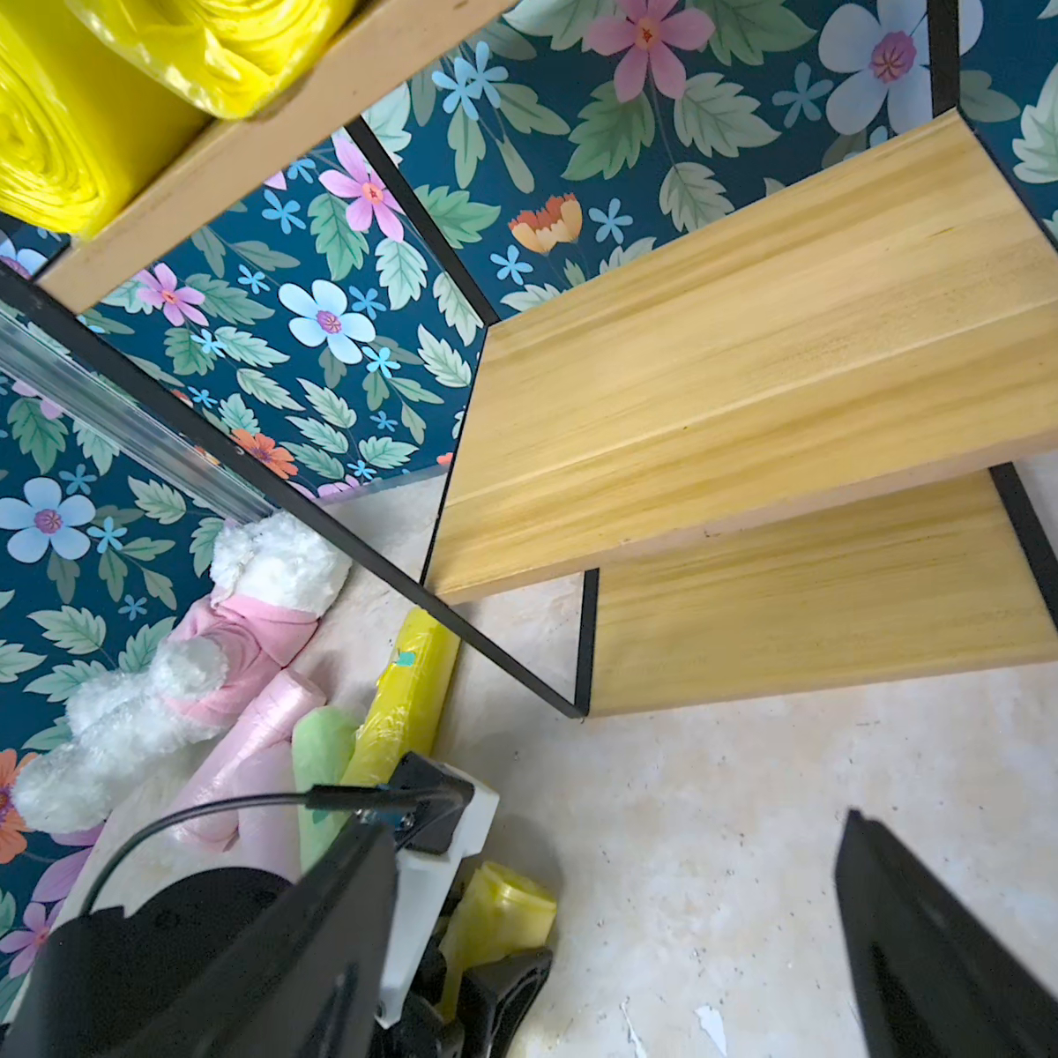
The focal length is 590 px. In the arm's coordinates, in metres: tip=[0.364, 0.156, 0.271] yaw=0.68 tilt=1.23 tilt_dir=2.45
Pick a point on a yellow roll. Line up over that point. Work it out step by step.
Yellow roll: at (39, 119)
Spot straight below the gripper: (871, 996)
Gap right in the image ≈ -0.089 m
Gap up in the image ≈ 0.129 m
Image right, in the arm's axes = (cos(yaw), sin(yaw)) = (cos(0.68), sin(0.68)) = (0.778, 0.629)
Image up, in the arm's axes = (-sin(yaw), cos(yaw)) = (-0.629, 0.778)
Move = gap right × image right + gap up × image up = -0.089 × (0.778, 0.629) + 0.129 × (-0.629, 0.778) = (-0.150, 0.044) m
Goal = tip + move = (0.364, 0.156) + (-0.150, 0.044) = (0.214, 0.200) m
Distance to move = √((-0.150)² + 0.044²) = 0.156 m
Lined up before moving (within 0.02 m)? 0.156 ≥ 0.02, so no
